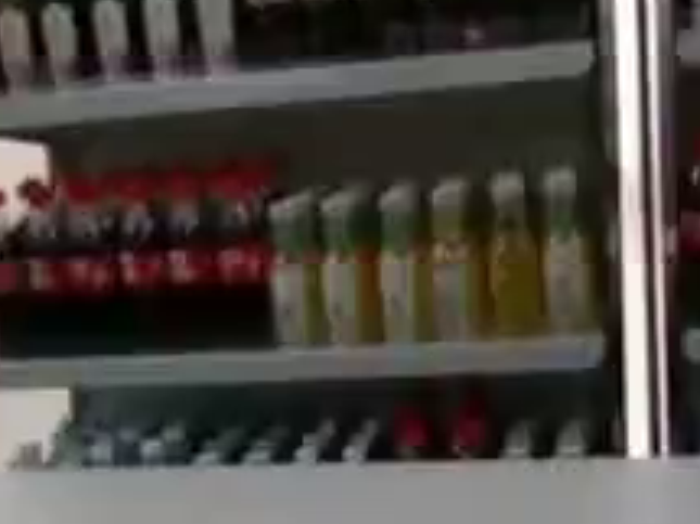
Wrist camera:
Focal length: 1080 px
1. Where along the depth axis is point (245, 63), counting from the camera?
1.48 m
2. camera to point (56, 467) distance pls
1.62 m
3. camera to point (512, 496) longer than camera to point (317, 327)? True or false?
false
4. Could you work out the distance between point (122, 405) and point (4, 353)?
0.24 m
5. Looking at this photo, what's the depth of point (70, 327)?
1.55 m
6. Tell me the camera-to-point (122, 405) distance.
1.74 m
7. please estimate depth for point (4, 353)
1.56 m
